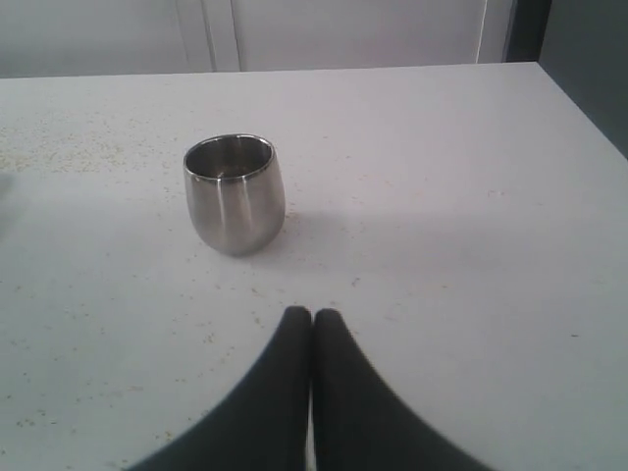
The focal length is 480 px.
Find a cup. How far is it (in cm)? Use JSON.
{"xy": [235, 194], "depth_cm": 35.3}
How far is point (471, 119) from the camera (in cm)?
55.5
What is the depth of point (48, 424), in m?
0.285
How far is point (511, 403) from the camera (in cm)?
27.7
